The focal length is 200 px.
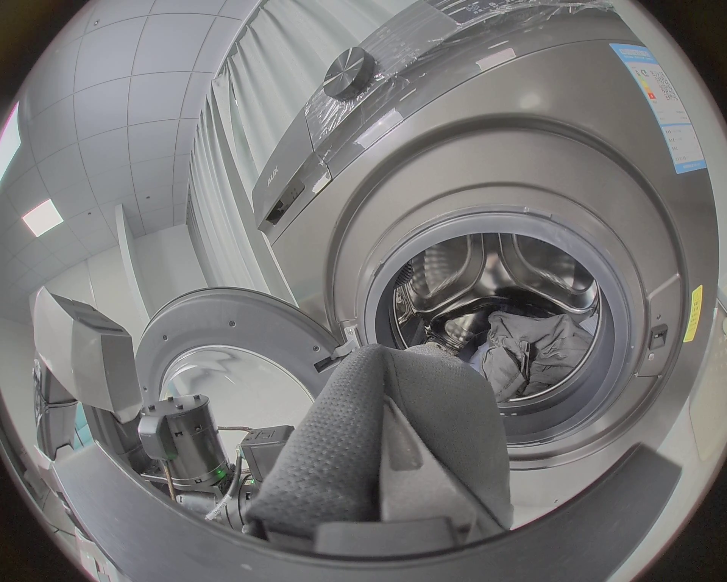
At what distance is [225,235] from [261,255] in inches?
21.41

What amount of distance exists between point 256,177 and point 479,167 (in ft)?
4.604

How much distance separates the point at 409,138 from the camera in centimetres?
14.0

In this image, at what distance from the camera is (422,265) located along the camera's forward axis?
50.9 centimetres

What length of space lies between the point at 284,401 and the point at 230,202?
4.722 ft

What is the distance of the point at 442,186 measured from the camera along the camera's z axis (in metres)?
0.152

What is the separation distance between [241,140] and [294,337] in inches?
58.80

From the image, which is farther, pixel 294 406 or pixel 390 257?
pixel 294 406

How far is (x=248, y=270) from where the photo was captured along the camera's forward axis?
4.168ft

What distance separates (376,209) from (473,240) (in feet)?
0.967

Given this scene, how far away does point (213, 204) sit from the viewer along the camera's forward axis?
135.5 centimetres

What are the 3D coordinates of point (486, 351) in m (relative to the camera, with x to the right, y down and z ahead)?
(0.224, 0.111, 0.313)

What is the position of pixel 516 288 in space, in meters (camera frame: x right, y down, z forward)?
(0.336, -0.004, 0.364)

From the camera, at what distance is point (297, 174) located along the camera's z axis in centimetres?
22.3

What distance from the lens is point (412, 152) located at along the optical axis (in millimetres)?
149

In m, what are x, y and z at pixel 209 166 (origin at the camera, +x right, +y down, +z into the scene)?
(-1.308, -1.053, 1.212)

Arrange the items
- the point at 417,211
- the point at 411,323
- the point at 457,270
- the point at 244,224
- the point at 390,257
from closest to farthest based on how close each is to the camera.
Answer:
the point at 417,211
the point at 390,257
the point at 457,270
the point at 411,323
the point at 244,224

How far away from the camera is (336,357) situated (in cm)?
28.9

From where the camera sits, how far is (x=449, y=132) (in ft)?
0.403

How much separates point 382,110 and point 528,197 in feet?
0.476

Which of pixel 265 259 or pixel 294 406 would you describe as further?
pixel 265 259

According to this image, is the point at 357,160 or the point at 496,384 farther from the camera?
the point at 496,384

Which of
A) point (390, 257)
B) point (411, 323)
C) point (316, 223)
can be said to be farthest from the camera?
point (411, 323)
